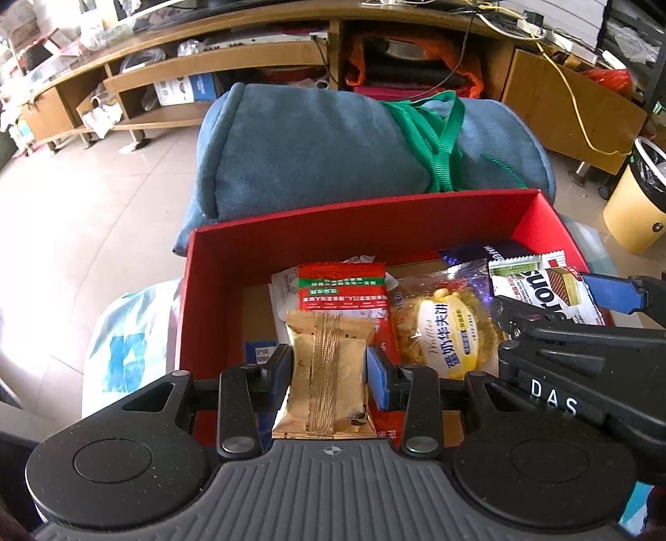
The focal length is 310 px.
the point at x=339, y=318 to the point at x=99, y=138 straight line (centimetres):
146.7
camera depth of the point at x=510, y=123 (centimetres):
28.2
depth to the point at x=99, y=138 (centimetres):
97.6
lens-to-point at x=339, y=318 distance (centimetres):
15.6
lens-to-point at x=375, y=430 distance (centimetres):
13.2
